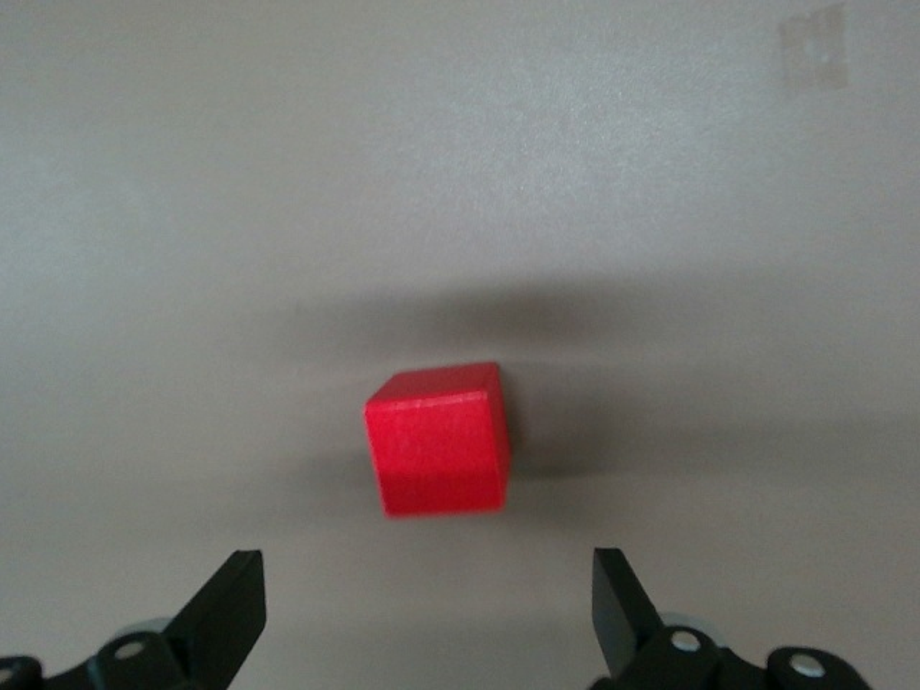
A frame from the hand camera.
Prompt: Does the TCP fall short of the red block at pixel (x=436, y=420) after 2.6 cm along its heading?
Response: Yes.

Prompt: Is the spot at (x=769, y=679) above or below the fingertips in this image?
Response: Below.

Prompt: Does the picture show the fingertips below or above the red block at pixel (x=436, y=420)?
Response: Below.

